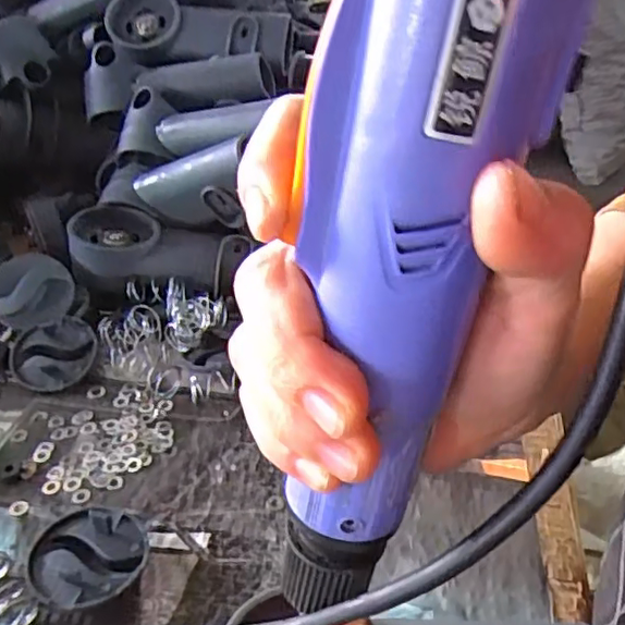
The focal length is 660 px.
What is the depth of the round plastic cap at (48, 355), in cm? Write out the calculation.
Edges: (8, 355), (97, 355)
Physical size: about 6.1 cm
Apparent size = 97 - 8 = 89 px
Distance from the camera = focal length * physical size / apparent size = 660 * 6.1 / 89 = 45.2 cm
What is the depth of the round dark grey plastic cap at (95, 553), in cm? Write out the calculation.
Edges: (27, 558), (147, 558)
Physical size: about 6.1 cm
Apparent size = 147 - 27 = 120 px
Distance from the camera = focal length * physical size / apparent size = 660 * 6.1 / 120 = 33.5 cm
